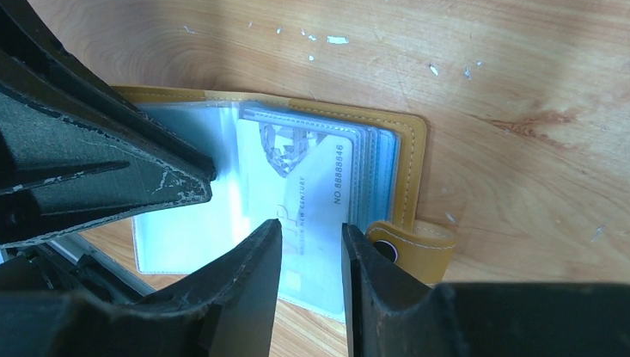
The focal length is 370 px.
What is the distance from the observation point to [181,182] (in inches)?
6.30

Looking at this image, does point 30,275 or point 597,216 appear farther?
point 30,275

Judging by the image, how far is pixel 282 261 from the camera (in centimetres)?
17.3

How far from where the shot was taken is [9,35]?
0.138 metres

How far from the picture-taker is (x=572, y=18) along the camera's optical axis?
10.0cm

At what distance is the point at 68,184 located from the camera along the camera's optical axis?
150 millimetres

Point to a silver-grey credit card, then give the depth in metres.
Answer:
[321,182], 0.148 metres

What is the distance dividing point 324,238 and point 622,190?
10.4 cm

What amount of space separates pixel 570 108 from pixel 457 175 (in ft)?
0.131

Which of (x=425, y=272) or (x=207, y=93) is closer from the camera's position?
(x=425, y=272)

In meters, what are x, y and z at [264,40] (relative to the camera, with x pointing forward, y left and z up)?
(0.155, 0.021, 0.058)

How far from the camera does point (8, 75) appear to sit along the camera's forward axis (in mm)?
122

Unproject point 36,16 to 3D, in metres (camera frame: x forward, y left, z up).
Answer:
(0.151, 0.112, 0.065)

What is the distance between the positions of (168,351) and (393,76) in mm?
112

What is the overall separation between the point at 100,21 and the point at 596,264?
10.13 inches

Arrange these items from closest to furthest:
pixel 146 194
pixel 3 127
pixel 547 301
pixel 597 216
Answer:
pixel 547 301
pixel 597 216
pixel 3 127
pixel 146 194

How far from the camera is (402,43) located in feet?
0.413

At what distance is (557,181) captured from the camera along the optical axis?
0.378ft
